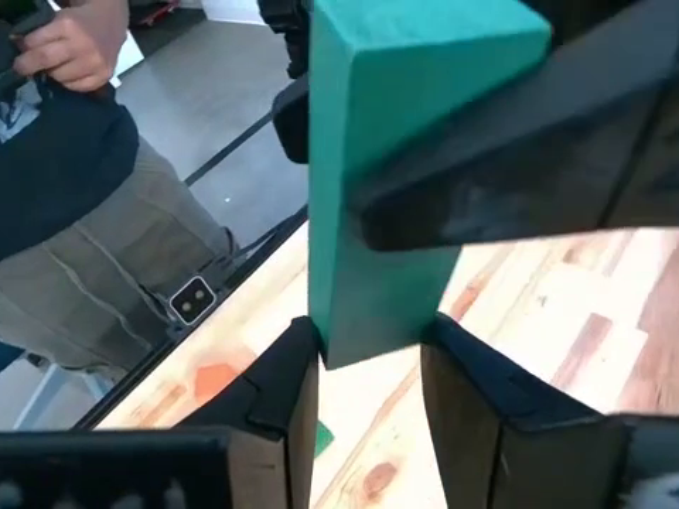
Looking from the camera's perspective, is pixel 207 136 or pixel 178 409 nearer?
pixel 178 409

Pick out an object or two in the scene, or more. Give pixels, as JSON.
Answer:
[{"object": "person", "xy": [3, 212]}]

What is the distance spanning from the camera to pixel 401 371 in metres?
0.410

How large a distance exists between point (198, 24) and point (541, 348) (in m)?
4.572

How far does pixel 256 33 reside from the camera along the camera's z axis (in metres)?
3.646

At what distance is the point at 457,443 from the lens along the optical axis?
77 millimetres

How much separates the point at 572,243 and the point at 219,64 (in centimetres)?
344.8

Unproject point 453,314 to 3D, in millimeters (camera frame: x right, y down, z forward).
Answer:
(107, 57, 436)

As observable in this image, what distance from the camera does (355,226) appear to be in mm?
67

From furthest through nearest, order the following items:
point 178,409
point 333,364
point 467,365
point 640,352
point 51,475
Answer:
point 178,409
point 640,352
point 333,364
point 467,365
point 51,475

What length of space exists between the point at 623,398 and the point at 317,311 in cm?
35.5

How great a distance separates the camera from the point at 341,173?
6.1 centimetres

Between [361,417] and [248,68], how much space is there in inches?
128.27

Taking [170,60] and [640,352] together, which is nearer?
[640,352]

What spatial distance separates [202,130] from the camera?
277.4 cm

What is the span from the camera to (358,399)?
0.400 metres

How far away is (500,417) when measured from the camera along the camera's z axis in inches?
2.43

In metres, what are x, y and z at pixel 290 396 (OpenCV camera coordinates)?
(-0.007, 0.021, 0.068)
